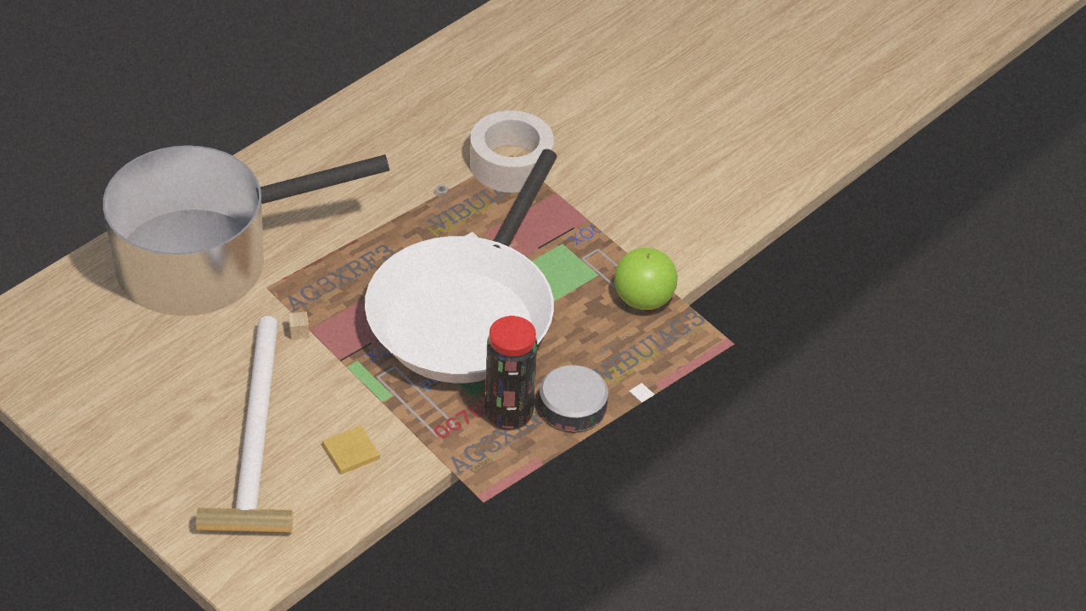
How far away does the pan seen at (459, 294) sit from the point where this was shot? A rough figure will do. About 2.7 m.
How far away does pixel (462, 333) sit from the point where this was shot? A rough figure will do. About 2.7 m.
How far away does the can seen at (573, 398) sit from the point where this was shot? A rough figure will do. About 2.6 m.
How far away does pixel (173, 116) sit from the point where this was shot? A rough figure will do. About 4.1 m.
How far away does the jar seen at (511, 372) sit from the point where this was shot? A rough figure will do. About 2.5 m.
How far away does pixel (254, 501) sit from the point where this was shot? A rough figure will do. About 2.5 m.
